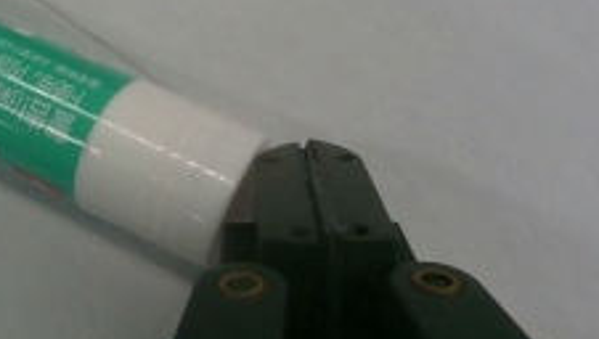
The spot at pixel <144, 316> appears at a camera distance of 111 mm.
The depth of the glue stick @ <1, 107> is 103 mm.
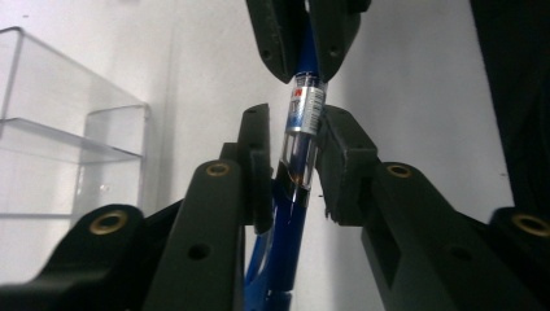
The blue pen @ <305, 109> appears at a camera distance of 86 mm.
The depth of the spot at pixel <52, 105> is 205 mm.
